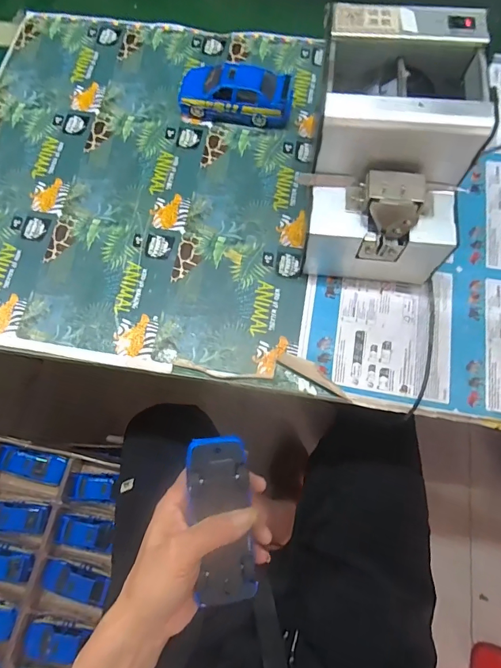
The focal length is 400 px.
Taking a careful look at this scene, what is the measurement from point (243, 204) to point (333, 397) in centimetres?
23.1

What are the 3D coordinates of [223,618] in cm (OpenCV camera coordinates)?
(-3.0, 30.7, 43.0)

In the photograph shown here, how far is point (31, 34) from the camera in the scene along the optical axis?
0.527 meters

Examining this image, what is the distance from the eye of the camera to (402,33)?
0.312 meters

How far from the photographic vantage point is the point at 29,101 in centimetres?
49.3

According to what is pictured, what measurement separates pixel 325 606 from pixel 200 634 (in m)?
0.136

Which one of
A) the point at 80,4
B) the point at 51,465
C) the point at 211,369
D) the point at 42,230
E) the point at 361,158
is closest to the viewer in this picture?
the point at 361,158

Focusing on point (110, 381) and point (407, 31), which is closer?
point (407, 31)

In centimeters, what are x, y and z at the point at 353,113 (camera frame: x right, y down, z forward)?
(7.6, -16.2, 29.3)

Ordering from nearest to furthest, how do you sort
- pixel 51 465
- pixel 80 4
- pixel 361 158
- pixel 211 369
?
1. pixel 361 158
2. pixel 211 369
3. pixel 51 465
4. pixel 80 4

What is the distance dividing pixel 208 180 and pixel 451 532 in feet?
3.405

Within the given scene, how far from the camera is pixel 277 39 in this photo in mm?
513

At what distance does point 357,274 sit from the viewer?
409 millimetres

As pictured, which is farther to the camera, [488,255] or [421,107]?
[488,255]

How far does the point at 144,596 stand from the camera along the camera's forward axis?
0.293 metres

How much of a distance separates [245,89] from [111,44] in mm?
222

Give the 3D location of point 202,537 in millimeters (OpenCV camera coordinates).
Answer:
(-37, 157, 308)

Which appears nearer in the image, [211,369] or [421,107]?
[421,107]

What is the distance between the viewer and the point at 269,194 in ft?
1.456

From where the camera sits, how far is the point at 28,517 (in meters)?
0.701

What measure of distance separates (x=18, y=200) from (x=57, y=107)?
0.440 feet

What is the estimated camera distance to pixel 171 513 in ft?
1.101

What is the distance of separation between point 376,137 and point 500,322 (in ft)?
0.715
